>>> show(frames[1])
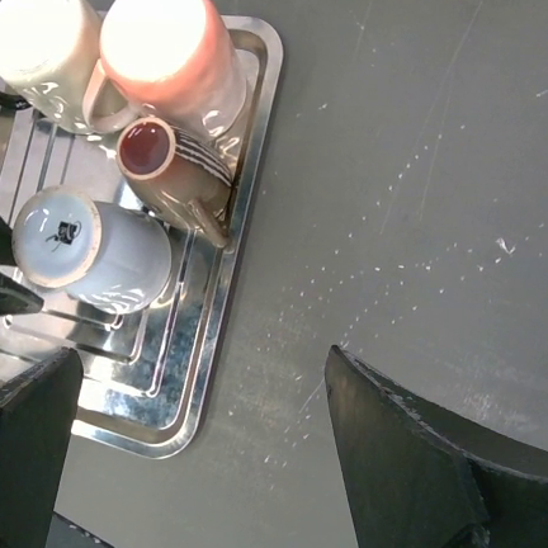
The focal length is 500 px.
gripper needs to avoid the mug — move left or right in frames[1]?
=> right
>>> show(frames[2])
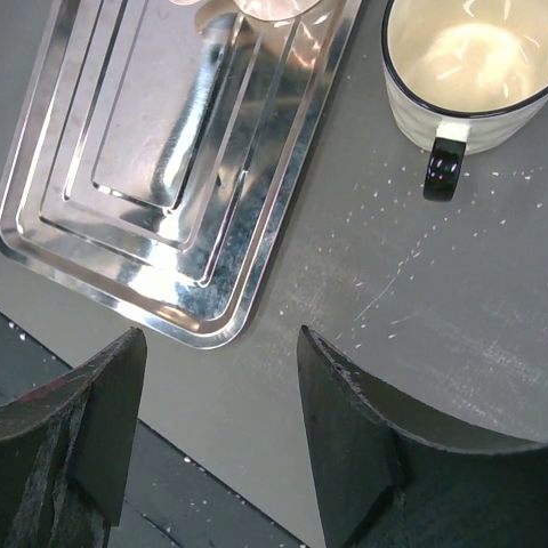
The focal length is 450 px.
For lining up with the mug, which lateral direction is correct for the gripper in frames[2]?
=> right
